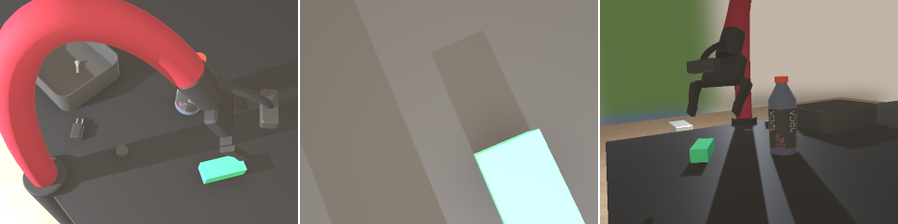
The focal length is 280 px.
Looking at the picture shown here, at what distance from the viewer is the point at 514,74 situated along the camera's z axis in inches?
7.65

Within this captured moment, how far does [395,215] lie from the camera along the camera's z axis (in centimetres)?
18.6

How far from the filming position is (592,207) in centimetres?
18.1

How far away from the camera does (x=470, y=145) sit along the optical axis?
0.621 feet

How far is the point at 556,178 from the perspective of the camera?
155mm

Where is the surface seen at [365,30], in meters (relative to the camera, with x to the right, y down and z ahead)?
(-0.063, -0.061, 0.204)

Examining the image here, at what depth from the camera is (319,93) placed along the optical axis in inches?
7.84

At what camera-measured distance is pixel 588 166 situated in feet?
0.60

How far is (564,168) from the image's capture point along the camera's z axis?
0.606 ft

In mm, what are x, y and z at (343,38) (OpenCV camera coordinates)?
(-80, -55, 204)

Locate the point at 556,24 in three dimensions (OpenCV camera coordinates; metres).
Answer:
(0.076, -0.062, 0.197)

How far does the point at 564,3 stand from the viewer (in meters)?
0.20
